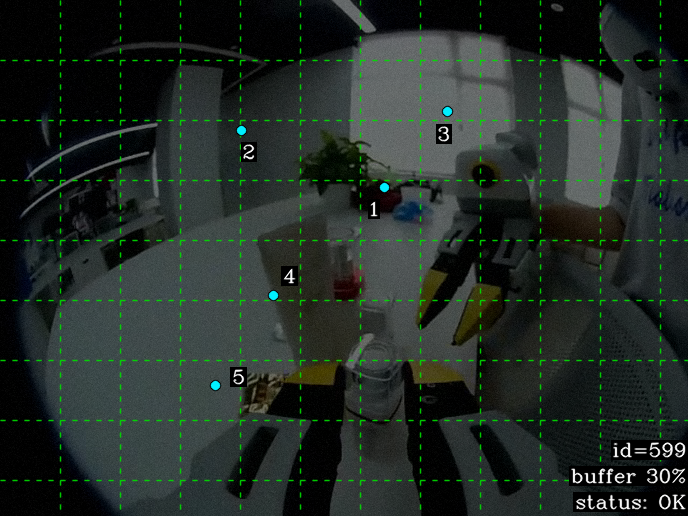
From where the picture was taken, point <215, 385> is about 200 mm away.
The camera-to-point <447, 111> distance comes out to 1788 mm.
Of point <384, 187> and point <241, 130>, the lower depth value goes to point <384, 187>.
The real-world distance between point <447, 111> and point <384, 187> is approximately 1564 mm.
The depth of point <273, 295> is 108 mm.
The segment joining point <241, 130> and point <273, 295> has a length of 3440 mm.
